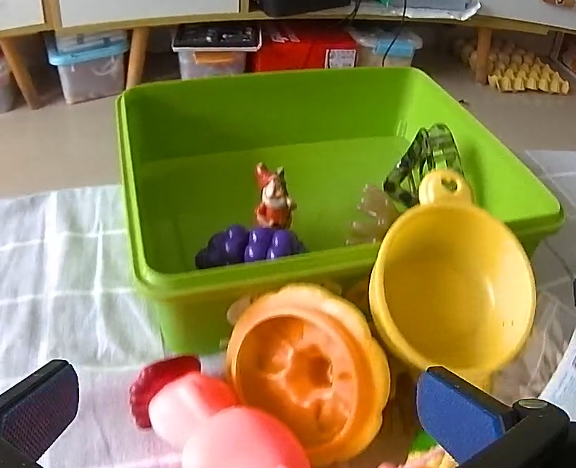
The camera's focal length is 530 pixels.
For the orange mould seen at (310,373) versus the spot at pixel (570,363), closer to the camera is the spot at pixel (570,363).
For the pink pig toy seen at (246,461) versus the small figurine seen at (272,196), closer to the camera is the pink pig toy.
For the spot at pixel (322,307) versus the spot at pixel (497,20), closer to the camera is the spot at pixel (322,307).
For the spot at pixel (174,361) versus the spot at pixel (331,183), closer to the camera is the spot at pixel (174,361).
